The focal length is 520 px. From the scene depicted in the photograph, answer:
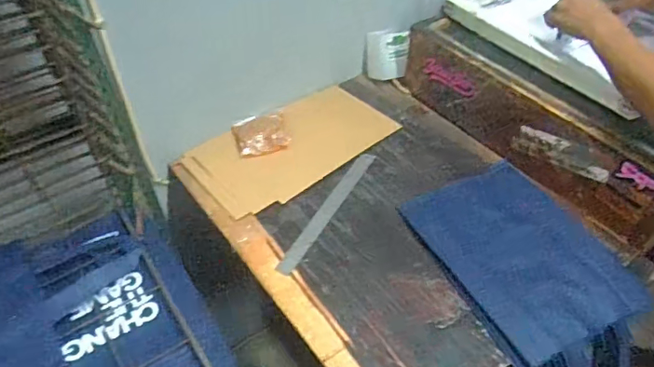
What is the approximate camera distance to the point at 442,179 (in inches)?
38.80

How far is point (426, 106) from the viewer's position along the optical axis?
1161 millimetres

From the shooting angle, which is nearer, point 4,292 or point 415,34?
point 4,292

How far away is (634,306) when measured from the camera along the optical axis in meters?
0.776

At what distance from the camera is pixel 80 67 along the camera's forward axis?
705mm

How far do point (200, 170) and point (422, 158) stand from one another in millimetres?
443

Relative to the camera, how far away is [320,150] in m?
1.056

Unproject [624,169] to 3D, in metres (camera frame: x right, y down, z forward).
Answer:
(0.463, -0.021, 0.809)

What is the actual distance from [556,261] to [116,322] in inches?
26.18

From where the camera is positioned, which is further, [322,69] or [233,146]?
[322,69]

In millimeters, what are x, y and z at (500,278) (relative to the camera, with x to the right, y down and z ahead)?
(273, 148, 817)

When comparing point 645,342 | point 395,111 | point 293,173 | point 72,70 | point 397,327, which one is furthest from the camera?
point 645,342

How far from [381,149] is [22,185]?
0.642m

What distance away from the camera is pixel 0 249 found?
2.458 ft

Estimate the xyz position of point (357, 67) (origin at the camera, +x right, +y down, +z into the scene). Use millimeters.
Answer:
(80, -306, 1374)

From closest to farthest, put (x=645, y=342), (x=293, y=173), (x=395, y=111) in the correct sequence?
(x=293, y=173) < (x=395, y=111) < (x=645, y=342)

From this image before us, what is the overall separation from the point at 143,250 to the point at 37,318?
163 mm

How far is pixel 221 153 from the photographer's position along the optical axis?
3.518 ft

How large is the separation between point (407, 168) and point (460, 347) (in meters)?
0.386

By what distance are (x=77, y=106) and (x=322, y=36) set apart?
2.551 ft

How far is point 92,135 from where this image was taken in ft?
2.423

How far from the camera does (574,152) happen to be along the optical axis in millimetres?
878
